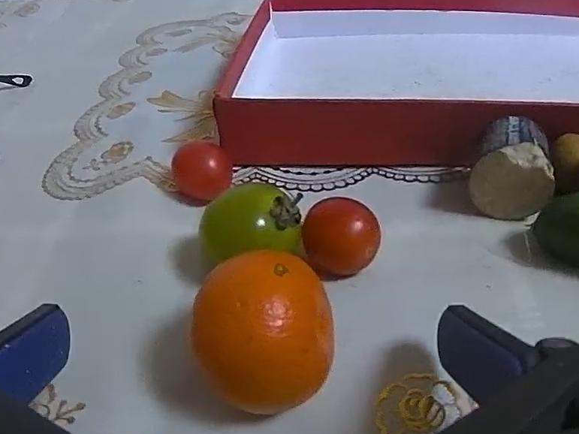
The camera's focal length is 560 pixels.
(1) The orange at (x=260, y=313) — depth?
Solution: The depth is 13.1 centimeters.
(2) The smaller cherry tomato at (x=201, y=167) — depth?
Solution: The depth is 23.7 centimeters.
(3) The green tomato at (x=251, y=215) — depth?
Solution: The depth is 18.3 centimeters.
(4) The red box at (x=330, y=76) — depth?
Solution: The depth is 34.4 centimeters.
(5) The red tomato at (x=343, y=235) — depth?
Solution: The depth is 18.5 centimeters.
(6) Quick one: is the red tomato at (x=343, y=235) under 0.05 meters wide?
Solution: yep
